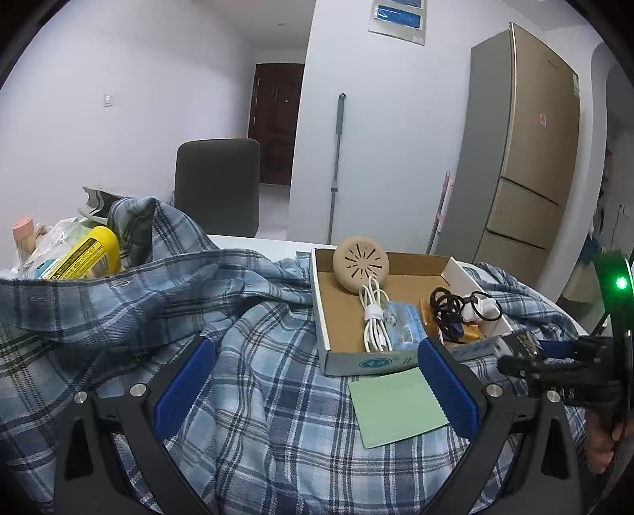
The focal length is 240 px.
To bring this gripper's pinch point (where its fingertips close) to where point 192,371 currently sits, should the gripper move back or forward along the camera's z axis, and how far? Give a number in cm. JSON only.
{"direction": "back", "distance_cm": 5.0}

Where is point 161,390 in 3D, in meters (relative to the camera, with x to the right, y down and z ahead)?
(-0.052, 0.041, 0.061)

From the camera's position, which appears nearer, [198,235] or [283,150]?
[198,235]

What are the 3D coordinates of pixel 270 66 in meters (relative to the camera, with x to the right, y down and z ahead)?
(-0.755, -3.252, 2.898)

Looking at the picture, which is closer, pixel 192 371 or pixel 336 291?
pixel 192 371

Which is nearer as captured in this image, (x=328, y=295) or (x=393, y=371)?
(x=393, y=371)

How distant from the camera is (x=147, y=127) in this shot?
135.9cm

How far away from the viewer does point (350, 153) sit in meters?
1.234

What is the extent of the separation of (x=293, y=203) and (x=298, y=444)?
136.1 cm

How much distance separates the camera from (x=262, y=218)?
2690 millimetres

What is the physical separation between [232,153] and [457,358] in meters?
0.954

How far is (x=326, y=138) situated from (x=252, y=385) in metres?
1.308

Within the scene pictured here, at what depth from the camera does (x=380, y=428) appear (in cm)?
16.6

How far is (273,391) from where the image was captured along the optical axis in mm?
192

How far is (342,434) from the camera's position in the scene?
0.534 feet

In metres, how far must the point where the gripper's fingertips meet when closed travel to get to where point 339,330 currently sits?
0.145

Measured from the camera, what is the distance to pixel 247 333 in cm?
23.0

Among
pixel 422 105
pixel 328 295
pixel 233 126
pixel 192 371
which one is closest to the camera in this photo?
pixel 192 371

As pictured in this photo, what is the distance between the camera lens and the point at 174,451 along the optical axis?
0.116 metres

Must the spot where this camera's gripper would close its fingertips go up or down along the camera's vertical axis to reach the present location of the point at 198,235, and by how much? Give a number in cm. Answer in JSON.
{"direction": "up", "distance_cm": 7.1}

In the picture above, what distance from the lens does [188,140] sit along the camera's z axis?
2013mm

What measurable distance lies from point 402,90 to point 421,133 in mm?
269

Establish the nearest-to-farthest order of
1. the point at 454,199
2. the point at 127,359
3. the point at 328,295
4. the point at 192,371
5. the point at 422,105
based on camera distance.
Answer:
the point at 192,371
the point at 127,359
the point at 328,295
the point at 422,105
the point at 454,199

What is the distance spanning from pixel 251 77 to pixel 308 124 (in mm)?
3096

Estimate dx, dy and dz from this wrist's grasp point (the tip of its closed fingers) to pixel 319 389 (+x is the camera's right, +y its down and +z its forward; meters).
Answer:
(0.003, 0.075, 0.069)

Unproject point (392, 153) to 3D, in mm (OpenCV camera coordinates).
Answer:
(422, -634, 1210)

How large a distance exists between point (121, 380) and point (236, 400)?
4.54 inches
